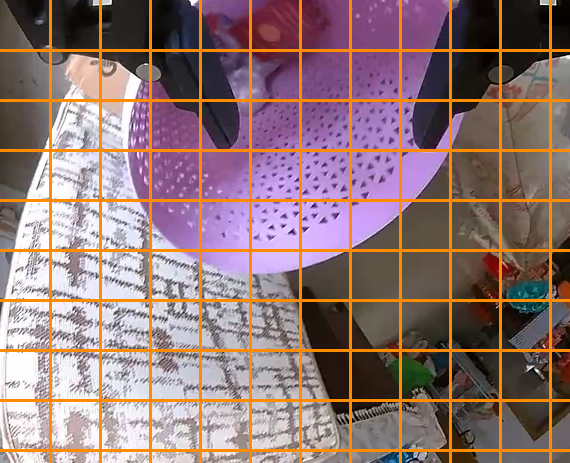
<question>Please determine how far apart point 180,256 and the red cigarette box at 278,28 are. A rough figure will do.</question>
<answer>about 279 mm</answer>
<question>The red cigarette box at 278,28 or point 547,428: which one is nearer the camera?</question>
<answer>the red cigarette box at 278,28</answer>
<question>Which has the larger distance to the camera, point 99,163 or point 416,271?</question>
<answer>point 416,271</answer>
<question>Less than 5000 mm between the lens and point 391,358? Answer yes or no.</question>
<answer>yes</answer>
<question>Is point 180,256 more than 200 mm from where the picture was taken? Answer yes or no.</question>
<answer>yes</answer>
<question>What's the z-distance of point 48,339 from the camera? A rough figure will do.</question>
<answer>about 229 mm</answer>
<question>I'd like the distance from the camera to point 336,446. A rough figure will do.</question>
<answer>about 423 mm</answer>
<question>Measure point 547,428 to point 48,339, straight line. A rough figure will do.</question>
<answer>about 5367 mm</answer>
